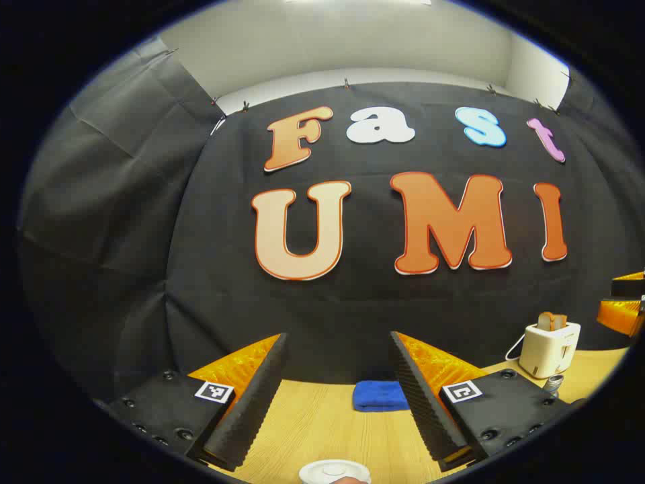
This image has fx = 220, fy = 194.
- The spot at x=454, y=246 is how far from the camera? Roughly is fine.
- In this image, the depth of the spot at x=454, y=246 is roughly 50 cm.
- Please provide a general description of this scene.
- A two-fingered gripper with black and orange jaws is held over a light wooden table, in front of a black fabric backdrop decorated with large colourful letters. A folded blue cloth, a white toaster holding bread and a white round object are on the table. The view is rounded with dark corners, as if taken through a wide-angle lens.
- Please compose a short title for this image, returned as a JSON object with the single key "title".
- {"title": "Gripper Before a Black Backdrop with Colourful Letters"}
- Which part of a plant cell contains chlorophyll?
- The chloroplast.
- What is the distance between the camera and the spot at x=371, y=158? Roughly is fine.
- From the viewpoint of this photo, the spot at x=371, y=158 is 60 cm away.
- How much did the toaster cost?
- The photo does not show its price.
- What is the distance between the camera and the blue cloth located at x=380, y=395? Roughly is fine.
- In camera coordinates, the blue cloth located at x=380, y=395 has a depth of 39 cm.
